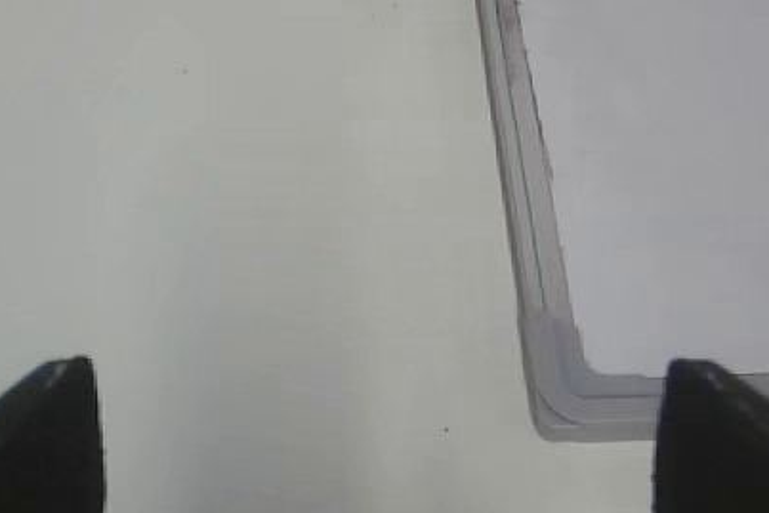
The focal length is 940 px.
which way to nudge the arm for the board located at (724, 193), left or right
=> right
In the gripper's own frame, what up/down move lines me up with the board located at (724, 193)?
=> down: 73 millimetres
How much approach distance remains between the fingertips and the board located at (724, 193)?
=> 274 millimetres
